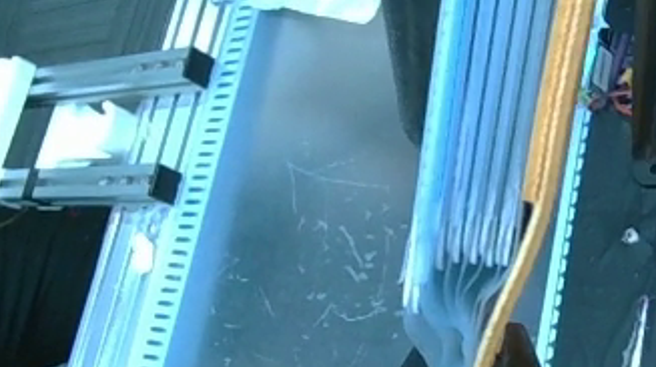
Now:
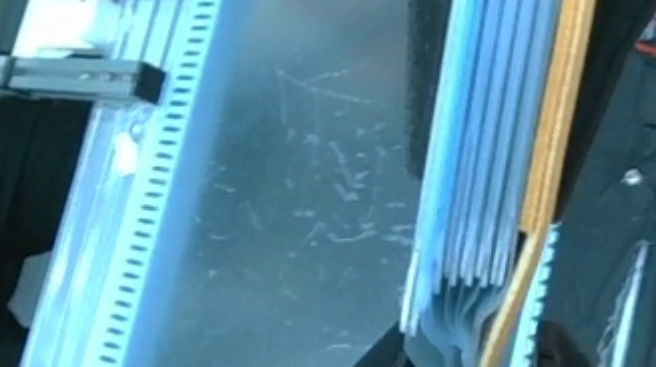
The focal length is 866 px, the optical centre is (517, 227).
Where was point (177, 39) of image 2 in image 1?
[191, 142]
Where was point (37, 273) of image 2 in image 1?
out of view
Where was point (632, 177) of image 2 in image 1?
[631, 236]
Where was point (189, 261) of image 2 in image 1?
[205, 352]
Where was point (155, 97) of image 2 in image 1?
[171, 197]
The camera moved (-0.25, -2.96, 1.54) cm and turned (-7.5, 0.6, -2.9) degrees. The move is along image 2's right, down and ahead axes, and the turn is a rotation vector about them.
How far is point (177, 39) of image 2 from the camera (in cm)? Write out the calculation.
Same point in image 1: (191, 142)
Lens distortion: small
Without the rotation = (191, 142) rotated by (7.5, -0.6, 2.9) degrees = (181, 8)
Shift in y = 8 - 39 = -31 px
Pixels from centre = 8 - 227 = -219 px
Depth = (focal length * move down - pixels from centre * move ahead) / shift = (866 * (-2.96) - (-219) * 1.54) / (-31) = (-2563.36 - (-337.26)) / (-31) = -2226.1 / (-31) = 71.8 cm
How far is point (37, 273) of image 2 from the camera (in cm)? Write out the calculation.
Same point in image 1: out of view, so can't triangulate
Depth by eye: about 100.6 cm
